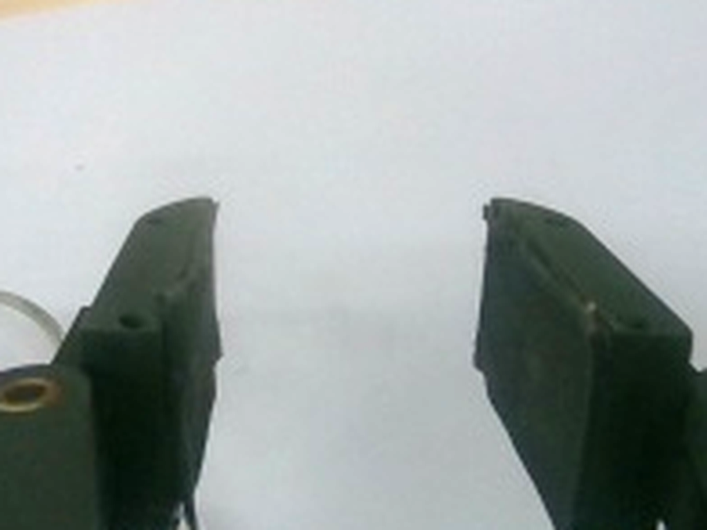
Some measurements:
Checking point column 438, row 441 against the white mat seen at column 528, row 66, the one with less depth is point column 438, row 441.
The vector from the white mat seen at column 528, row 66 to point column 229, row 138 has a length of 11.3 cm.
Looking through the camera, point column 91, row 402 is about 6.8 cm away.
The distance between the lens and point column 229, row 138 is 29.5 cm.
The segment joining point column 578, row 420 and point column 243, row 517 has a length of 14.7 cm.
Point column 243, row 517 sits 20.5 cm from the camera.
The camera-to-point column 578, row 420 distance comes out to 7.6 cm.
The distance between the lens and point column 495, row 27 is 30.1 cm.
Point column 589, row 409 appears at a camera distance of 7.4 cm.
